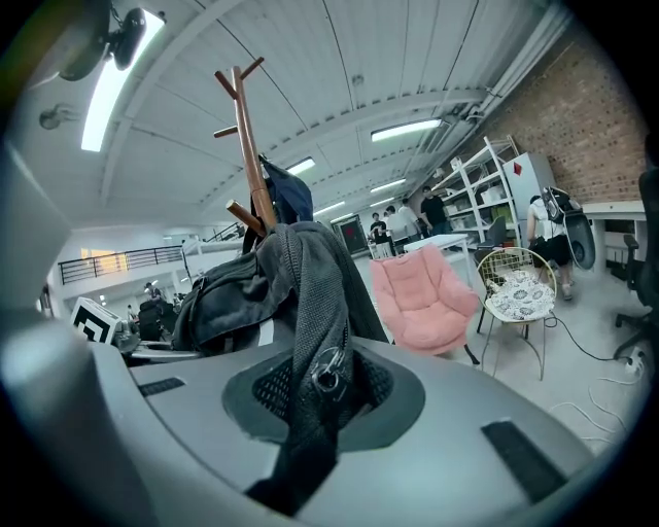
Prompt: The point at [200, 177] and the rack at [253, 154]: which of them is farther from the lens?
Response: My answer is the point at [200, 177].

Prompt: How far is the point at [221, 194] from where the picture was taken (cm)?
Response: 254.8 centimetres.

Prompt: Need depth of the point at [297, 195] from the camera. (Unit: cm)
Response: I'd estimate 29.5 centimetres.

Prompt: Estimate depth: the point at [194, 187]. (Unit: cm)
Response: Looks like 217.5 centimetres.

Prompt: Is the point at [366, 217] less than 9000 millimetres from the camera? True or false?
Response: true

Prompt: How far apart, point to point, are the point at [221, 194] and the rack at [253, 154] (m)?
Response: Somewhere around 3.184 metres.

